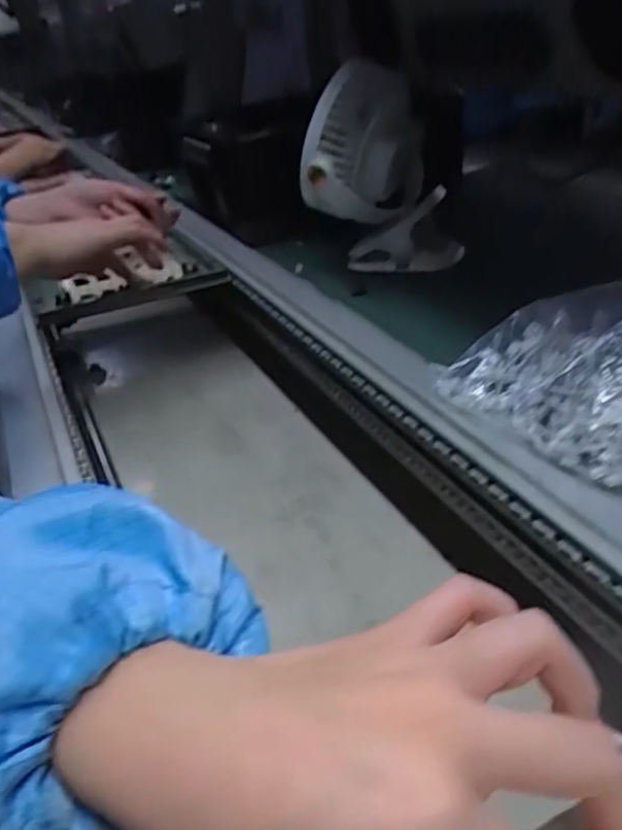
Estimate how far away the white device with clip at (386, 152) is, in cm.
69.1
